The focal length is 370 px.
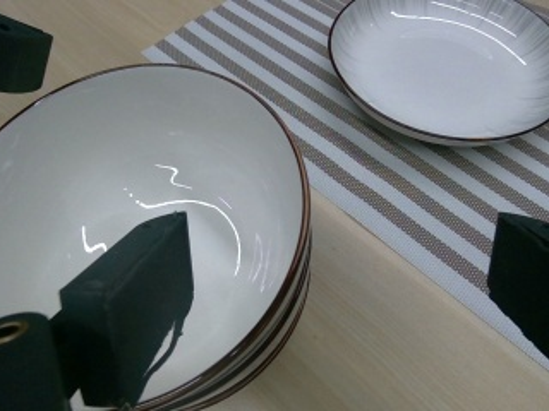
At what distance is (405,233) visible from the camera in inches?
9.27

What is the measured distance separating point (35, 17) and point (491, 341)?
18.27 inches

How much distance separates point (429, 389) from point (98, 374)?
18.3 cm

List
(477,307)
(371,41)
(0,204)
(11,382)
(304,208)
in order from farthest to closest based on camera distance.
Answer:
1. (371,41)
2. (477,307)
3. (0,204)
4. (304,208)
5. (11,382)

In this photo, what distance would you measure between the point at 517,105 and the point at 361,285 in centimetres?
18.7

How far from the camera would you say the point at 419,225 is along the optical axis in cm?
23.7

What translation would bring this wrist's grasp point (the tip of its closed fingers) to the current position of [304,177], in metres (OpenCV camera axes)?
(-0.010, -0.015, 0.004)

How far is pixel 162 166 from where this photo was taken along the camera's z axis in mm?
170

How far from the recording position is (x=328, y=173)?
0.262 meters

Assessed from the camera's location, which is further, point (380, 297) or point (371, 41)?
point (371, 41)

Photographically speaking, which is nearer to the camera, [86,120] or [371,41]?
[86,120]

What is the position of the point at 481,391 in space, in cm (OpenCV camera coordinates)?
(11.0, 10.0, 18.9)

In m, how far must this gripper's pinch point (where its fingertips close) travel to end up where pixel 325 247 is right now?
0.127

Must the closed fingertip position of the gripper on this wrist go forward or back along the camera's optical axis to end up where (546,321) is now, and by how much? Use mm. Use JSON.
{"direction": "back", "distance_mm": 41}

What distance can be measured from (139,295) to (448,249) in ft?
0.682

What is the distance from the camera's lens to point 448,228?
0.234 meters

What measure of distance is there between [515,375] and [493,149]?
0.155m

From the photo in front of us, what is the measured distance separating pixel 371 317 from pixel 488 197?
11.8 centimetres

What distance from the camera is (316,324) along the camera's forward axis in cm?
21.4

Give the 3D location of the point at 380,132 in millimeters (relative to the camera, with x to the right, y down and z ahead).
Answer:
(80, -55, 276)

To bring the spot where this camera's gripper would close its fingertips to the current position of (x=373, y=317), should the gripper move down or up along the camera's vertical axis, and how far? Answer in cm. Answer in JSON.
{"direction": "down", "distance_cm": 5.9}

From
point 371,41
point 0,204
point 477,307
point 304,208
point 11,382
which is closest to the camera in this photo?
point 11,382

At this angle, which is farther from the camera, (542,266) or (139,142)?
(139,142)

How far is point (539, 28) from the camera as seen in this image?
281 millimetres

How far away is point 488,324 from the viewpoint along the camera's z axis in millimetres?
204

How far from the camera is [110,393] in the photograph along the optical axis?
0.066 meters

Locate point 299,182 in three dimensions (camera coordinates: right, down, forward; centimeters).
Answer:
(0.8, -0.7, 11.9)
